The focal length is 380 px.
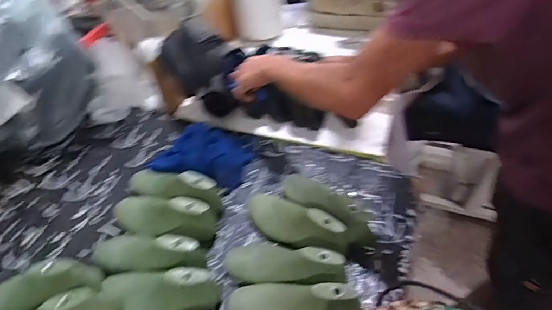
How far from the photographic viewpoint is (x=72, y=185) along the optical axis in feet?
2.652

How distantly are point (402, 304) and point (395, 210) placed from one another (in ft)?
1.437

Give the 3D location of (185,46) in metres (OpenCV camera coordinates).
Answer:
(-0.197, -0.237, 0.824)

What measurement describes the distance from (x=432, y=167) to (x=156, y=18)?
1.459m

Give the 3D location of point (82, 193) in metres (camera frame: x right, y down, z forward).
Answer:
(-0.406, 0.081, 0.793)

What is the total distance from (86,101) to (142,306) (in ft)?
1.852

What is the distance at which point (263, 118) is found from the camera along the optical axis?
3.126 ft

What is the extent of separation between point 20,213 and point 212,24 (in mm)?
761

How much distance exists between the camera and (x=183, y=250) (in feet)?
2.033

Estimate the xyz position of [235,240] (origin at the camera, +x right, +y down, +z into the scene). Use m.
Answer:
(-0.076, 0.161, 0.710)

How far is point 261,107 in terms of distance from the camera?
3.082ft

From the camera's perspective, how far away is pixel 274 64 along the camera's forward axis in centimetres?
70.6

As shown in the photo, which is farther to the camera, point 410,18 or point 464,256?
point 464,256

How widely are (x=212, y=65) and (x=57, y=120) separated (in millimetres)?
374

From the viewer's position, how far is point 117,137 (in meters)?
0.906

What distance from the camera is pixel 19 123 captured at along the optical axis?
2.584ft

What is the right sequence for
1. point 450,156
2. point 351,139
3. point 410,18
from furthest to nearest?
1. point 450,156
2. point 351,139
3. point 410,18

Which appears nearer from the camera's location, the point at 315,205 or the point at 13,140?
the point at 315,205

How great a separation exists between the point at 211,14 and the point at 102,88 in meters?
0.441

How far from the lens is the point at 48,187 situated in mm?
803

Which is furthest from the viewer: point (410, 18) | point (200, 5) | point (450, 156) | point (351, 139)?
point (450, 156)

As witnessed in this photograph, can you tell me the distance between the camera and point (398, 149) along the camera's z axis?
1.087 m
